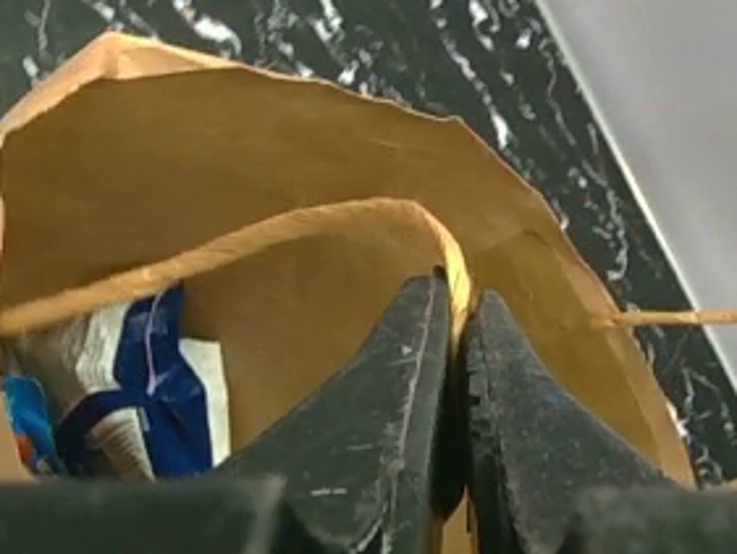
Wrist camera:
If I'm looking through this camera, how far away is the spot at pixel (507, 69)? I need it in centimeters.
82.9 centimeters

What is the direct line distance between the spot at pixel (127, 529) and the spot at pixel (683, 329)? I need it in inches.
33.0 inches

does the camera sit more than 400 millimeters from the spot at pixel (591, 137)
yes

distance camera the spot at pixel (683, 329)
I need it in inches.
32.7 inches

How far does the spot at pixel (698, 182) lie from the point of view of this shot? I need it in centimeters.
85.7 centimeters

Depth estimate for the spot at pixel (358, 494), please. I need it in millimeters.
77 millimeters

